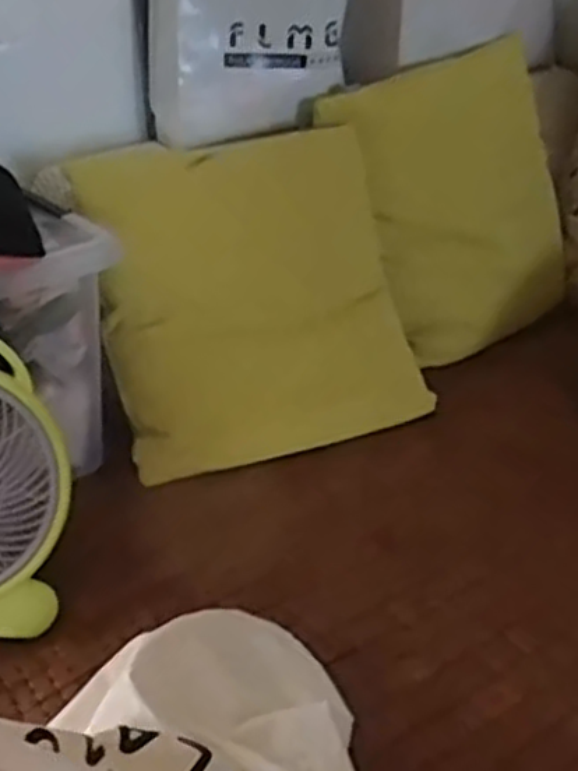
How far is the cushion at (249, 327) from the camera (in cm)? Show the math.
Edge pixels: (158, 146), (238, 467)
Real size ≈ 39.3 cm
Size in the image = sqrt((238 - 158)^2 + (467 - 146)^2) = 331 px
Focal length ≈ 940 px
Depth = focal length * real size / size in the image = 940 * 39.3 / 331 = 111.6 cm
